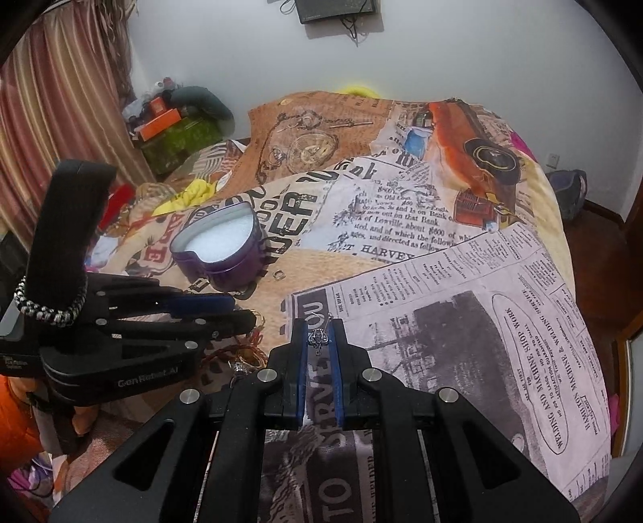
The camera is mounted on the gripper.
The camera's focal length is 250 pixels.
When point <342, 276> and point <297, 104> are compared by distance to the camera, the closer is point <342, 276>.
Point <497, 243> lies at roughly 19.3 centimetres from the camera.
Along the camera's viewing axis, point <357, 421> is 6.5 centimetres out.
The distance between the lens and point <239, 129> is 155.0 centimetres.
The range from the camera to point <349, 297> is 19.1 centimetres.
